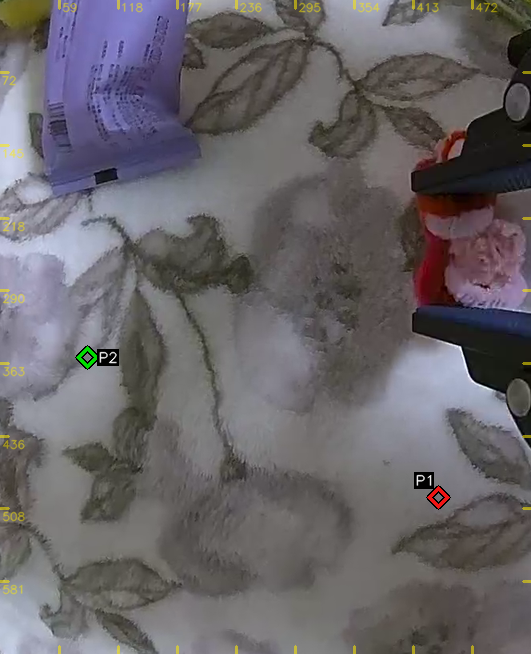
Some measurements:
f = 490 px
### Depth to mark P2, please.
0.164m

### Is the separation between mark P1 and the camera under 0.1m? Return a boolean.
False

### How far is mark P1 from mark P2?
0.124m

